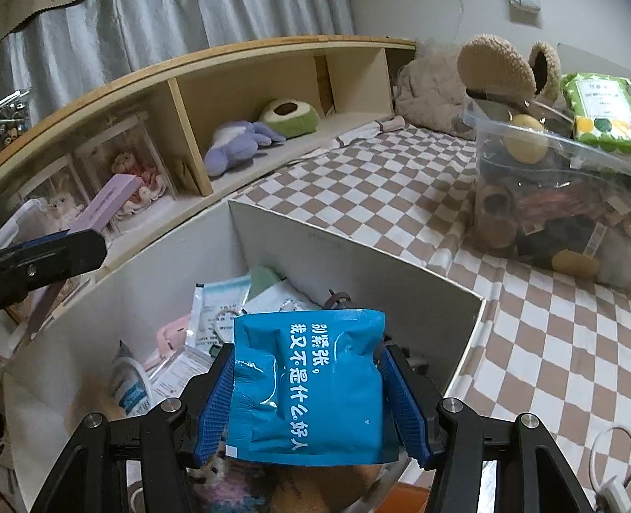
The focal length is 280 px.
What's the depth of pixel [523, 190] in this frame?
Roughly 280 mm.
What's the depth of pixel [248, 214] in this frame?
Roughly 281 mm.
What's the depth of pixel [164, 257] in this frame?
Roughly 248 mm.
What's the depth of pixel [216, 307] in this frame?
Roughly 256 mm.
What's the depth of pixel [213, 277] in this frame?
Roughly 306 mm.
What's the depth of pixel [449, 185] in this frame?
Roughly 499 mm.
